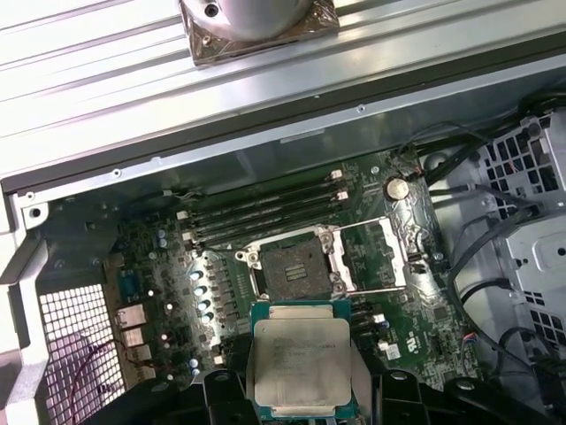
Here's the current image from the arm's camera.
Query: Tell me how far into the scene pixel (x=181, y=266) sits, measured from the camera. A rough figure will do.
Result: 334 millimetres.
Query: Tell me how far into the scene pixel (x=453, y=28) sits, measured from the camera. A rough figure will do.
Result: 369 millimetres.
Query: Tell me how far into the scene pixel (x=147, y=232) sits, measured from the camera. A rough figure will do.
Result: 338 millimetres.
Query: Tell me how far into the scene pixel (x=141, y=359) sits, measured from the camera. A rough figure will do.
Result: 313 millimetres.
